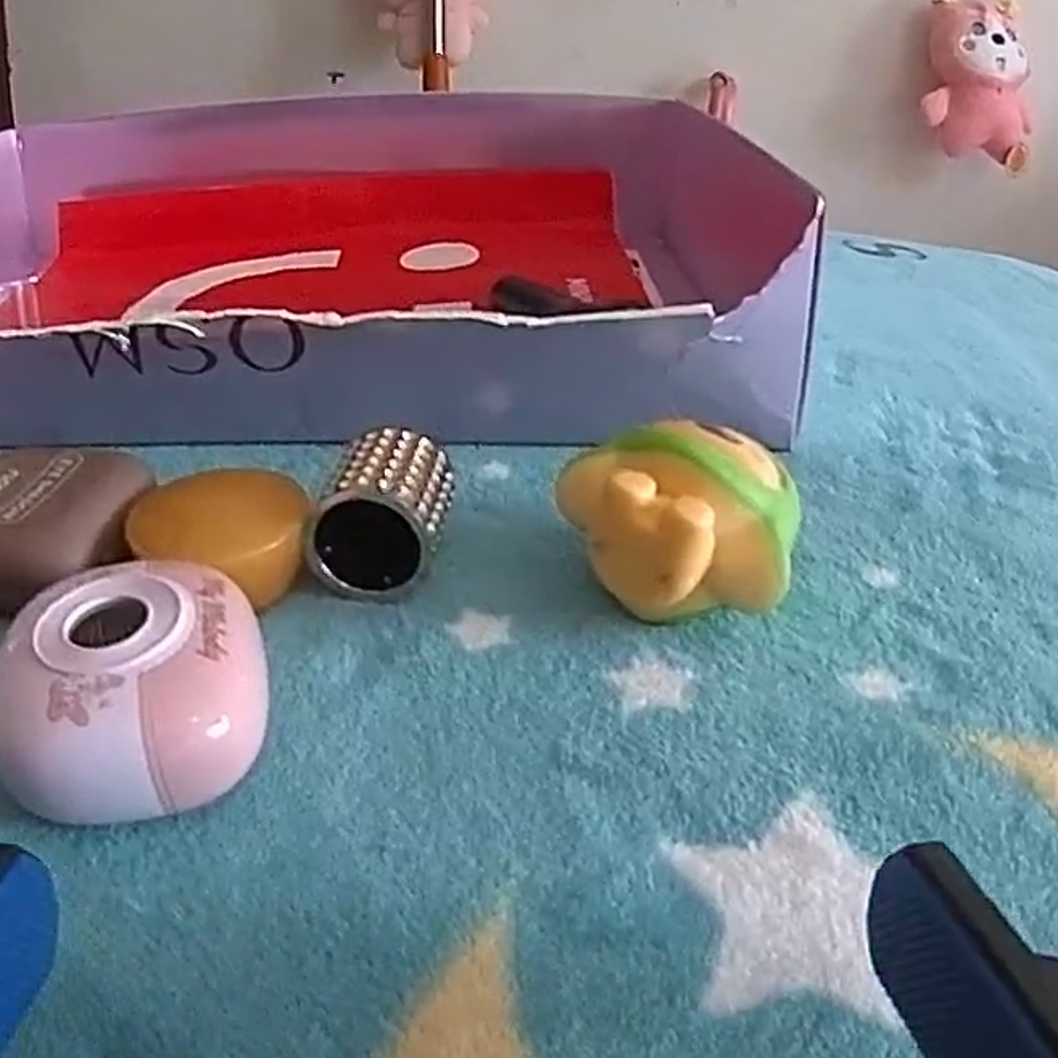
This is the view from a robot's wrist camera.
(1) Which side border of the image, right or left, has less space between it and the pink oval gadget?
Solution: left
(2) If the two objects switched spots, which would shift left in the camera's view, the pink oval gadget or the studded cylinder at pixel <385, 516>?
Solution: the studded cylinder
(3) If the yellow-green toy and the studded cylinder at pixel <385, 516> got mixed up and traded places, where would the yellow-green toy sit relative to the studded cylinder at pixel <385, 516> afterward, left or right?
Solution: left
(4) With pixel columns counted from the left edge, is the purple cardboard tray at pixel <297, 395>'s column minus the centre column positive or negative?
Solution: negative
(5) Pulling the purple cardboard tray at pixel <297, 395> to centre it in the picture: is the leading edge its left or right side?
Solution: right
